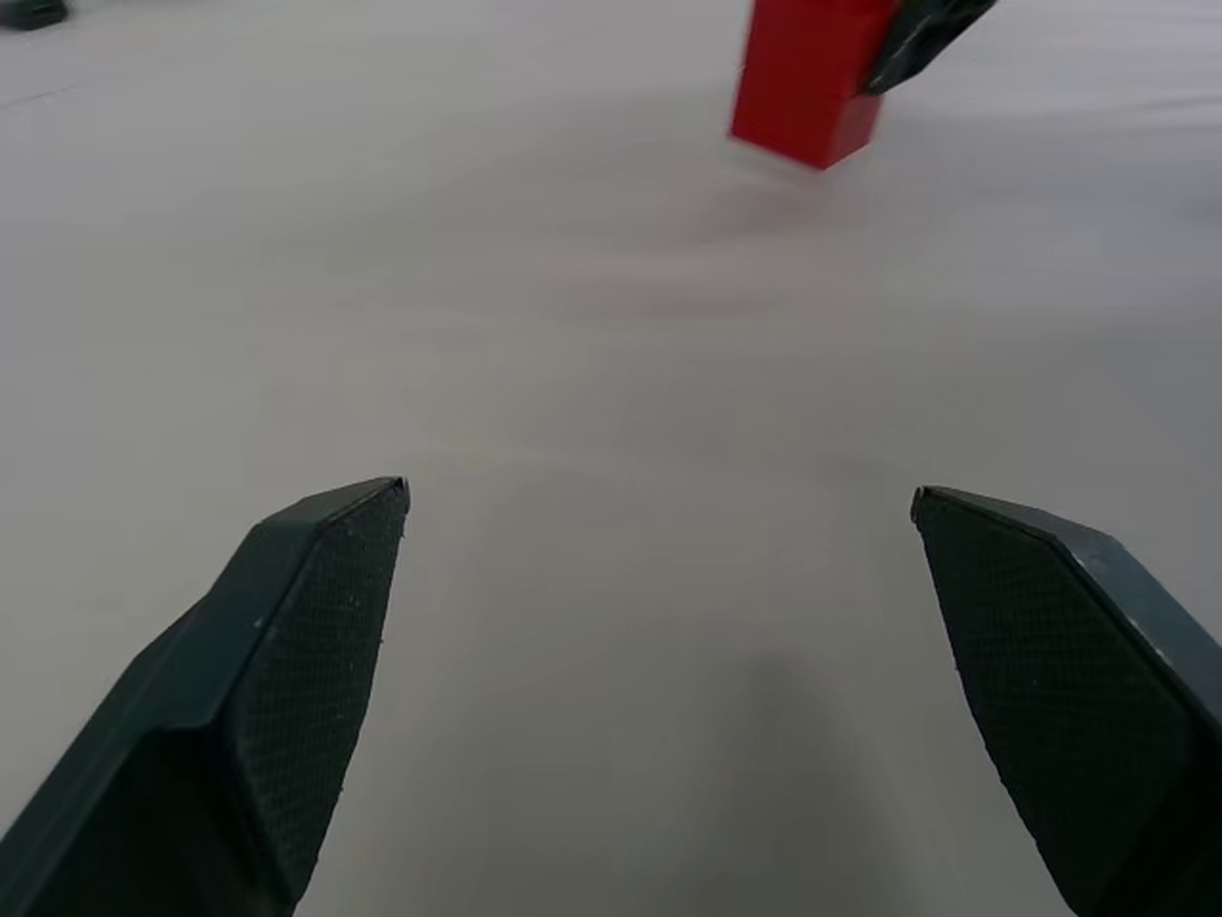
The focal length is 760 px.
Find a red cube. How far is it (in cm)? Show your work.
Position in the image: (804, 109)
Endpoints: (745, 63), (861, 85)
Size in pixels = sqrt((861 - 745)^2 + (85 - 63)^2) = 118 px
Real size ≈ 3.5 cm
Depth = focal length * real size / size in pixels = 760 * 3.5 / 118 = 22.5 cm
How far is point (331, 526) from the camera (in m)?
0.076
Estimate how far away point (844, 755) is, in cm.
9.3
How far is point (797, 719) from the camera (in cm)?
9.8
